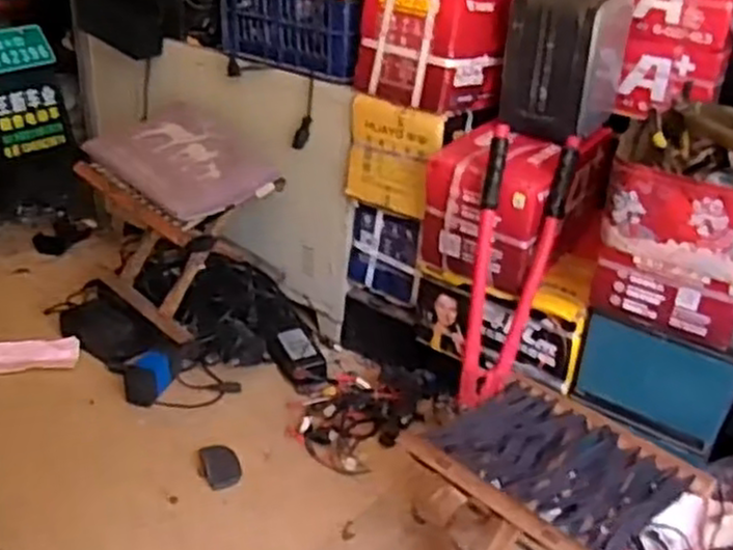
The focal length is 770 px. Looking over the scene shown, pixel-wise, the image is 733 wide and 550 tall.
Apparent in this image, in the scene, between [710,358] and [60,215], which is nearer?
[710,358]

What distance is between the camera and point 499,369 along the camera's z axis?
4.237 ft

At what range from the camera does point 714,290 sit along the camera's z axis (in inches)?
43.04

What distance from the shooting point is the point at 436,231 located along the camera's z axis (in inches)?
52.16

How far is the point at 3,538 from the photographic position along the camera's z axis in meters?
1.123

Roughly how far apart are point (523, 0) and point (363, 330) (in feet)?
2.374

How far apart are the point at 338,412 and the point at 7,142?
1.058 metres

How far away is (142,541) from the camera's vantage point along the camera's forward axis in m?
1.167

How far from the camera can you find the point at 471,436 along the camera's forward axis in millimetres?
1077

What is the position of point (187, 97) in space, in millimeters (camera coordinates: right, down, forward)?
(-390, -388, 1686)

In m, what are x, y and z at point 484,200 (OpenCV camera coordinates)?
(0.186, -0.117, 1.220)

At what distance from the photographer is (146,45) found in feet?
5.659

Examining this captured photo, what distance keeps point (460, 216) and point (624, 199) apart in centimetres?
29.1

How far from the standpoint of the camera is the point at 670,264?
3.502ft

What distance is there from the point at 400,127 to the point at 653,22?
1.547 feet

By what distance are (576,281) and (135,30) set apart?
1121 millimetres

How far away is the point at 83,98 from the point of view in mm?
1977

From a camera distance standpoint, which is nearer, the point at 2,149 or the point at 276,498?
the point at 276,498

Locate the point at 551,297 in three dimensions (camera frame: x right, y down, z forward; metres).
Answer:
(0.305, 0.037, 1.272)

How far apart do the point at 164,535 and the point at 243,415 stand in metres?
0.296

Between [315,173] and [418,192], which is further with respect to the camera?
[315,173]

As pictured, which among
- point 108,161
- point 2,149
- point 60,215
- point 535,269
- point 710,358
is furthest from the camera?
point 60,215

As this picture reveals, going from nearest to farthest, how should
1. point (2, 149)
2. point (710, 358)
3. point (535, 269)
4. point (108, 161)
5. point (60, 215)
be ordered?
point (710, 358), point (535, 269), point (108, 161), point (2, 149), point (60, 215)
